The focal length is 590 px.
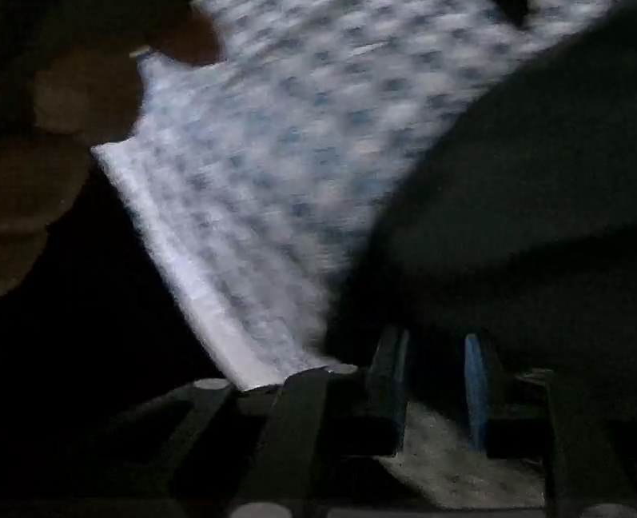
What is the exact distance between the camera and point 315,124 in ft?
0.87

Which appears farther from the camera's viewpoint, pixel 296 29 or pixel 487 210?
pixel 296 29

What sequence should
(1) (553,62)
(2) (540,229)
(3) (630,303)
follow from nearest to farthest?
(3) (630,303) → (2) (540,229) → (1) (553,62)

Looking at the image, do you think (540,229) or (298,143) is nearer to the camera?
(540,229)

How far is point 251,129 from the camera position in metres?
0.28

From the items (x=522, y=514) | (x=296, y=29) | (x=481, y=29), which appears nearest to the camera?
(x=522, y=514)

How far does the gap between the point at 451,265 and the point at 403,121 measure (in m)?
0.08

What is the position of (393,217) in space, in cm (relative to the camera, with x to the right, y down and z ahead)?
(2.8, -1.6, 22.2)

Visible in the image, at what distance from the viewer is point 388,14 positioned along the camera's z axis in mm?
302

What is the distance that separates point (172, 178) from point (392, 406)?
258 mm

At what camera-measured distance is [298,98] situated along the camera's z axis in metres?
0.28

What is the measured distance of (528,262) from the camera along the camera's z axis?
0.18 m

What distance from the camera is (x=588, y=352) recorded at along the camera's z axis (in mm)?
157

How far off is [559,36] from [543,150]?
0.275 ft

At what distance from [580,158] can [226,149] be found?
16.8 cm

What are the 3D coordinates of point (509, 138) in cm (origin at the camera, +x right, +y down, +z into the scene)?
(7.2, -4.6, 21.7)

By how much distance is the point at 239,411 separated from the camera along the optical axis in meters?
0.09

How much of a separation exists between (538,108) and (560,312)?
0.09 m

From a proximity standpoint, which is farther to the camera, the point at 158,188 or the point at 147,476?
the point at 158,188

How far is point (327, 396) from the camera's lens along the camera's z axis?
3.60 inches

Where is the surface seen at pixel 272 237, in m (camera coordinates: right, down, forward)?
(-0.020, -0.009, 0.262)

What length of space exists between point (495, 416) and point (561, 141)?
0.15 meters

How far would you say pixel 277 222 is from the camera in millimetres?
261
